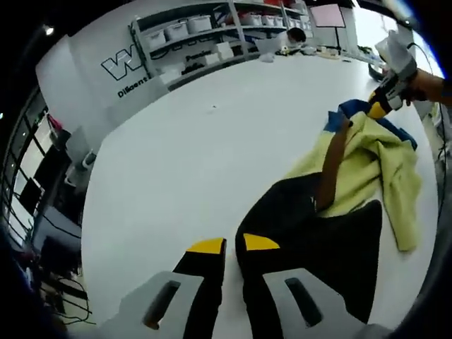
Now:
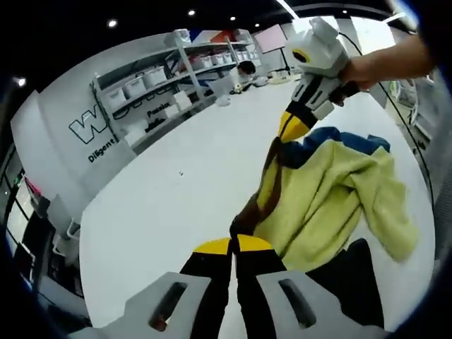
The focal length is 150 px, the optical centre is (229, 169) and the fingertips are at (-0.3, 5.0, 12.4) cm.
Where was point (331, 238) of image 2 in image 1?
[349, 192]
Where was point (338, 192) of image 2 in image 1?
[363, 155]
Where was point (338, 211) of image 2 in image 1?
[359, 172]
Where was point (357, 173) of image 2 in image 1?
[383, 144]
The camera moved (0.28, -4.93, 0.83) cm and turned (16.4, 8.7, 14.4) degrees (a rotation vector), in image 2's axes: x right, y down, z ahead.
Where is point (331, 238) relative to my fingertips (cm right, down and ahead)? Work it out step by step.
Same point in image 1: (349, 192)
Lens distortion: too large to triangulate
Depth ≈ 13.6 cm
Right of the camera ≈ 12.4 cm
Down from the camera ≈ 8.3 cm
From the fingertips = (right, down, depth) − fingertips = (12.4, 8.3, 13.6) − (-0.3, 5.0, 12.4) = (12.7, 3.3, 1.2) cm
Would closing now pinch that exact spot? no
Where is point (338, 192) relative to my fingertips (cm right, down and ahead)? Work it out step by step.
Same point in image 1: (363, 155)
Lens distortion: too large to triangulate
Depth ≈ 17.2 cm
Right of the camera ≈ 15.8 cm
Down from the camera ≈ 3.4 cm
From the fingertips = (right, down, depth) − fingertips = (15.8, 3.4, 17.2) − (-0.3, 5.0, 12.4) = (16.1, -1.6, 4.8) cm
Would closing now pinch that exact spot? no
